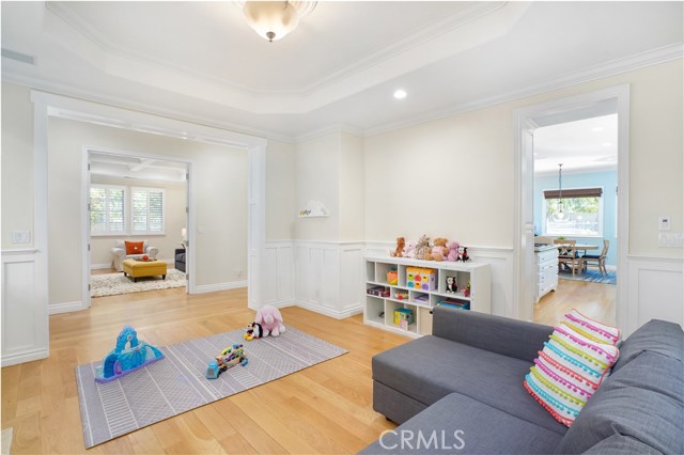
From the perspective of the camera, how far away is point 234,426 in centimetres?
204

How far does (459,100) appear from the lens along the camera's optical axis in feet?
11.5

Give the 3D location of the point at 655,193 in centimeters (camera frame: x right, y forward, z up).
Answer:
(242, 253, 26)

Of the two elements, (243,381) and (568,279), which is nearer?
(243,381)

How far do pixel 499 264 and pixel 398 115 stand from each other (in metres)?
2.07

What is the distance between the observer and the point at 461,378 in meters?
1.73

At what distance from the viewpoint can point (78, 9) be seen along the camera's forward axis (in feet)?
7.70

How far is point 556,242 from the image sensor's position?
7906 millimetres

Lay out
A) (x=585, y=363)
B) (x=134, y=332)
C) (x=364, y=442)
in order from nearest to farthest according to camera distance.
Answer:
1. (x=585, y=363)
2. (x=364, y=442)
3. (x=134, y=332)

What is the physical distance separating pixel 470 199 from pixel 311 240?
2.24 metres

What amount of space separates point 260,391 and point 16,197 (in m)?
2.76

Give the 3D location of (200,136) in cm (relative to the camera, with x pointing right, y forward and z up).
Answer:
(-178, 413, 115)

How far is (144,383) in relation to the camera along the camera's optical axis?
254 centimetres

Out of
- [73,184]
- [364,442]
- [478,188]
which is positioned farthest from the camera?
[73,184]

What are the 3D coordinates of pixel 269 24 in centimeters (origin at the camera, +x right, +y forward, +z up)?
(-47, 214, 133)

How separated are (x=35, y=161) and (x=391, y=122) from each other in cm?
372

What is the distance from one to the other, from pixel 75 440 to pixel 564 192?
11002 mm

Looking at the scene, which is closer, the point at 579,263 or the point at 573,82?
the point at 573,82

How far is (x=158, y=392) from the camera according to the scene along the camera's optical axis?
242cm

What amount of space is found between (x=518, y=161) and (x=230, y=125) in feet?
11.3

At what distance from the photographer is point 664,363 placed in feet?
3.80

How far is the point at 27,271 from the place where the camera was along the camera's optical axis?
295 centimetres

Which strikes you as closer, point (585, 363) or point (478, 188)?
point (585, 363)
